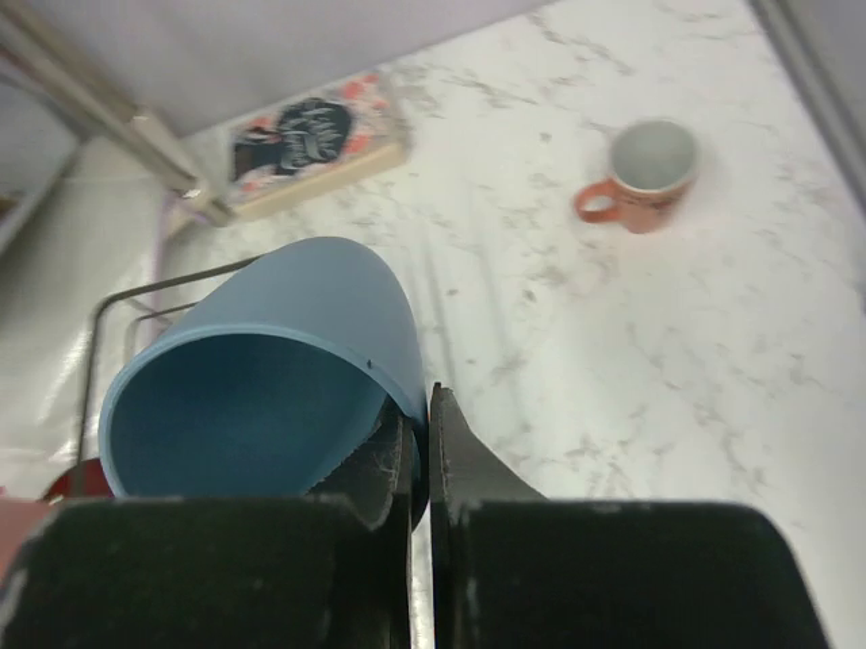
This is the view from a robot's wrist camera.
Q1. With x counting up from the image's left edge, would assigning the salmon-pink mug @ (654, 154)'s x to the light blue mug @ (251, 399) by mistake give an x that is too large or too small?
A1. too large

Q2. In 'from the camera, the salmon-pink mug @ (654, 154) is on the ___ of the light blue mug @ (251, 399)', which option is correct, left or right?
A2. right

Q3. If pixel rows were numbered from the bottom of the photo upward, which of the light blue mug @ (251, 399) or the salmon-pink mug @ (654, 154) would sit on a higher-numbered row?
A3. the salmon-pink mug

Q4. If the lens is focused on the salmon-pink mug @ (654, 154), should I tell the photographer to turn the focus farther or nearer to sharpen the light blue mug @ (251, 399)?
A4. nearer

